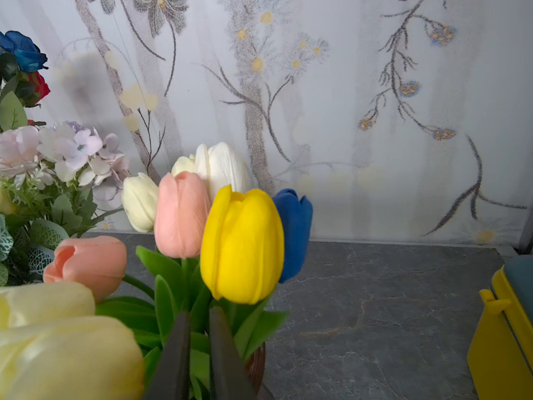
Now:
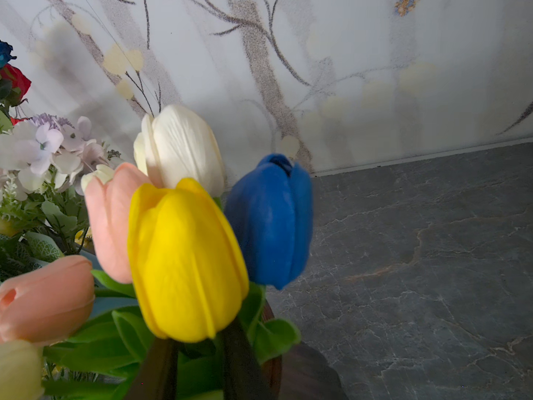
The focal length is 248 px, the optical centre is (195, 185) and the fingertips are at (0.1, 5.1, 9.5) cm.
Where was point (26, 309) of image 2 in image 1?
[84, 263]
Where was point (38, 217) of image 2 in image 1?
[42, 210]
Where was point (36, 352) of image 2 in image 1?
[92, 297]
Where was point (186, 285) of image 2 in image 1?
[253, 255]
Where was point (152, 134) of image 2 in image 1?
[207, 157]
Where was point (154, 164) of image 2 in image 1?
[205, 177]
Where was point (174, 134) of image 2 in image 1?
[224, 161]
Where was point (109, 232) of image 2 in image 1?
[176, 212]
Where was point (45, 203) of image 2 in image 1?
[61, 197]
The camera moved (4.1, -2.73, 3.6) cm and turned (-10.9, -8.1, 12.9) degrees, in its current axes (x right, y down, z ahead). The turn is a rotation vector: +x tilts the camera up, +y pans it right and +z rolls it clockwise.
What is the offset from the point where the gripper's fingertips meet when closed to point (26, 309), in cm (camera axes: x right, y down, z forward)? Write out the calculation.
Same point in image 1: (84, 263)
Lens distortion: small
With the camera's turn undone = (84, 263) rotated by (10.9, 8.1, -12.9) degrees = (141, 228)
Parallax in x = 141 - 26 = 115 px
Pixels from centre = 141 - 195 = -54 px
Depth = (focal length * move right - pixels from centre * move ahead) / parallax = (248 * 4.1 - (-54) * 3.6) / 115 = (1016.8 - (-194.4)) / 115 = 1211.2 / 115 = 10.5 cm
Right of the camera: about -7.2 cm
Down from the camera: about 4.9 cm
From the fingertips = (right, down, depth) - fingertips = (-7.2, 4.9, 10.5) - (0.1, 5.1, 9.5) = (-7.3, -0.2, 1.0) cm
If I closed now, would that point be between the fingertips? no
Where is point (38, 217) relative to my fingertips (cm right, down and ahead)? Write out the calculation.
Same point in image 1: (42, 210)
Lens distortion: small
With the camera's turn undone = (42, 210) rotated by (10.9, 8.1, -12.9) degrees = (92, 190)
Parallax in x = 92 - 38 = 54 px
Pixels from centre = 92 - 195 = -103 px
Depth = (focal length * move right - pixels from centre * move ahead) / parallax = (248 * 4.1 - (-103) * 3.6) / 54 = (1016.8 - (-370.8)) / 54 = 1387.6 / 54 = 25.7 cm
Right of the camera: about -16.3 cm
Down from the camera: about 3.1 cm
From the fingertips = (right, down, depth) - fingertips = (-16.3, 3.1, 25.7) - (0.1, 5.1, 9.5) = (-16.4, -2.0, 16.2) cm
If I closed now, would that point be between the fingertips? no
